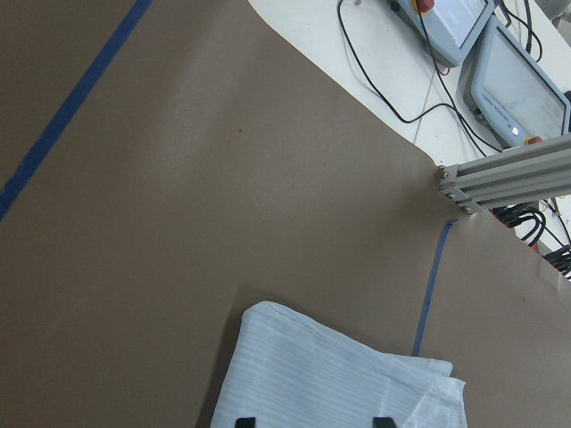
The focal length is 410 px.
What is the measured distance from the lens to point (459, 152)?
0.722 meters

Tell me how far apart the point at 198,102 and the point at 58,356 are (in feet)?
0.724

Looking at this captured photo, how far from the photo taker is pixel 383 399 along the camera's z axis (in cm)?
41.1

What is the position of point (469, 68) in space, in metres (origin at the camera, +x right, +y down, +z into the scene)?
(0.342, -0.276, 0.771)

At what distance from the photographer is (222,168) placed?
35.9cm

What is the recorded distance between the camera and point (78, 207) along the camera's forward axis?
29.3 cm

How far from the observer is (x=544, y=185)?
426mm

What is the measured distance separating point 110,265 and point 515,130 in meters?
0.759

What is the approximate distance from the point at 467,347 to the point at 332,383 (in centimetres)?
20.6

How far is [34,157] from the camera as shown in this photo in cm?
28.3

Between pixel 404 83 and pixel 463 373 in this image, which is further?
pixel 404 83

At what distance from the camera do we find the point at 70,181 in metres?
0.293

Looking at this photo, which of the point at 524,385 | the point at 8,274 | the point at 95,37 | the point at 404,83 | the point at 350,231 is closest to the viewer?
the point at 8,274

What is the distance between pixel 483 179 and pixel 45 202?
0.422 m

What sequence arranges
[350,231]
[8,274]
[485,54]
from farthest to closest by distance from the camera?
[485,54] → [350,231] → [8,274]

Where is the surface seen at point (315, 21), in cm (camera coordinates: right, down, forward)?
(4.2, -27.5, 58.6)

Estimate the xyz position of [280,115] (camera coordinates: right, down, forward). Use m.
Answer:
(-0.005, -0.097, 0.400)

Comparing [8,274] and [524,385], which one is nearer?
[8,274]

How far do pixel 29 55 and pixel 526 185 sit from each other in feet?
1.529

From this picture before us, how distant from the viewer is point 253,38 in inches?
15.60

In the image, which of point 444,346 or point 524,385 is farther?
point 524,385

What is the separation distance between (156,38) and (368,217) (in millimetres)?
263

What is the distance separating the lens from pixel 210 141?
0.356m
